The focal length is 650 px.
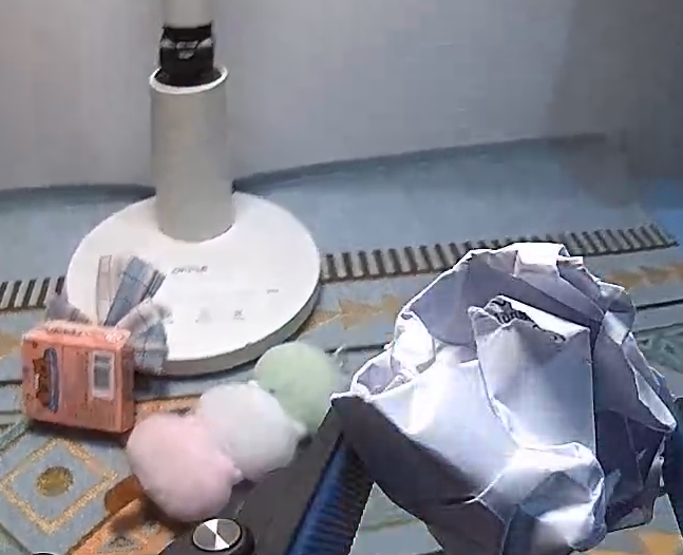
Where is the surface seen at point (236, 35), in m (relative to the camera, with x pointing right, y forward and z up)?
(-0.076, 0.408, 0.157)

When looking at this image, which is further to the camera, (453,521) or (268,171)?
(268,171)

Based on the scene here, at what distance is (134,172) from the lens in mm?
454

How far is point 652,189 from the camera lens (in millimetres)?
516

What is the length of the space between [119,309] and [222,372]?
6.4cm

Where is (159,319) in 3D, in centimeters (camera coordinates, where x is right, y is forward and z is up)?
(-9.5, 32.7, -2.2)

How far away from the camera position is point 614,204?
1.601 ft

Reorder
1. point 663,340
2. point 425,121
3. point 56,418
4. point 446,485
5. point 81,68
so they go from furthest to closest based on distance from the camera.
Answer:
point 425,121
point 81,68
point 663,340
point 56,418
point 446,485

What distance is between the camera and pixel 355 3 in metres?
0.41

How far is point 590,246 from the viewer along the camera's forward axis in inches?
17.59

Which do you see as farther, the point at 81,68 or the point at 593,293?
the point at 81,68

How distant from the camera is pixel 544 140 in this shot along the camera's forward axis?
49.5 centimetres

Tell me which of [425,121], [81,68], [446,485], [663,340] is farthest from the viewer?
[425,121]

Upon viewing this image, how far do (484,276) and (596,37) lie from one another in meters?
0.42

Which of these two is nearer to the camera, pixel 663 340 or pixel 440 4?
pixel 663 340

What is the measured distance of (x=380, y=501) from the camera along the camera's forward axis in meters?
0.28

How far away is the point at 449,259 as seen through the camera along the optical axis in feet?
1.40

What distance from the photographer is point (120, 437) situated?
1.005ft

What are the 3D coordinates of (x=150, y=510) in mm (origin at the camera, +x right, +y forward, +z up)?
(-92, 276, -104)

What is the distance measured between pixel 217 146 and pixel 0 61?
179mm

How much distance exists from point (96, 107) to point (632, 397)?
16.17 inches

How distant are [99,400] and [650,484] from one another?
0.841ft
